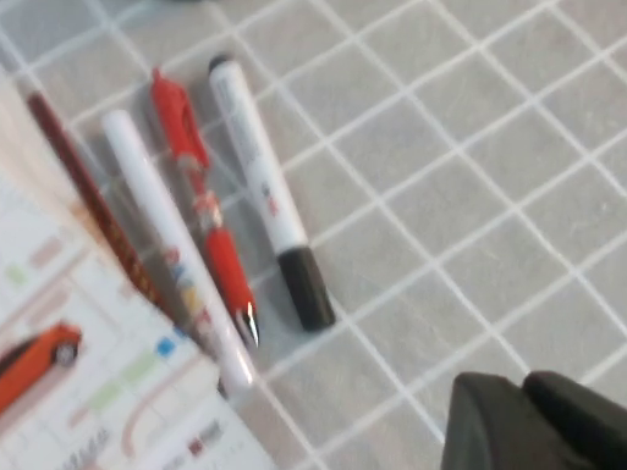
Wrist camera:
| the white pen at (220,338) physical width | 1.4 centimeters |
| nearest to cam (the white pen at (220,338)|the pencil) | the white pen |
